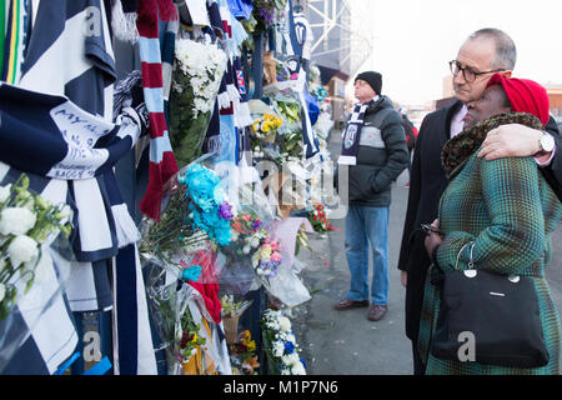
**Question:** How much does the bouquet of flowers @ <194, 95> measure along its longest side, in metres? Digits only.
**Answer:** 0.40

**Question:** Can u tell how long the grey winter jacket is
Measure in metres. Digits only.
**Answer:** 0.68

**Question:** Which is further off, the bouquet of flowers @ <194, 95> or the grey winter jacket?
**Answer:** grey winter jacket

